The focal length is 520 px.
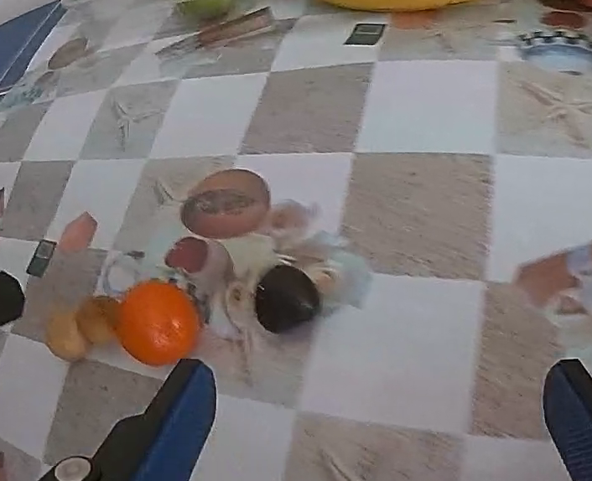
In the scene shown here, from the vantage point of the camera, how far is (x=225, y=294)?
0.237 m

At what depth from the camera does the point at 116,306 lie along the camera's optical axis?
238 mm

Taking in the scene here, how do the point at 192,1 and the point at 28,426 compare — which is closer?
the point at 28,426

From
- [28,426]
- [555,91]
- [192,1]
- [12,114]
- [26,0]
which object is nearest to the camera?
[555,91]

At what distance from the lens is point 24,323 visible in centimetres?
28.1

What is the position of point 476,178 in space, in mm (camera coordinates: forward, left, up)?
(217, -80, 28)

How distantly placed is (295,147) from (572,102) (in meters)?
0.142

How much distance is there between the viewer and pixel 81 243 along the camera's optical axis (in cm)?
29.3

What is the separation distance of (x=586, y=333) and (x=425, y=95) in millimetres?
143

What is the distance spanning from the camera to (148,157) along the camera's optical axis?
0.305 metres

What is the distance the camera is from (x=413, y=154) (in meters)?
0.234

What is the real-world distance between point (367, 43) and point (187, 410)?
246mm

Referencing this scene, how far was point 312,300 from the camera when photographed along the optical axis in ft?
0.668

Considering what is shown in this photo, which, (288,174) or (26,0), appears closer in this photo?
(288,174)

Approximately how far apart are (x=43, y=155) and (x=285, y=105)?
199 mm

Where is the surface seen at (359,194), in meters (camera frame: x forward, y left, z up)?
(0.236, -0.029, 0.021)

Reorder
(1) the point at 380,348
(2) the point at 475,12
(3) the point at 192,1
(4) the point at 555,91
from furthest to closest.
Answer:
(3) the point at 192,1 > (2) the point at 475,12 > (4) the point at 555,91 > (1) the point at 380,348

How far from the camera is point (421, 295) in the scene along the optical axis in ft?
0.663

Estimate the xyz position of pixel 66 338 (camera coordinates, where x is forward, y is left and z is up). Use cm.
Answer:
(23.9, 11.7, -4.9)

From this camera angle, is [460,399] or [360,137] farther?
[360,137]

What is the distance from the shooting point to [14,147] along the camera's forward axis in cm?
37.2

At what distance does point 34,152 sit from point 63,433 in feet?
0.722

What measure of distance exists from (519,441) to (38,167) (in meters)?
0.352
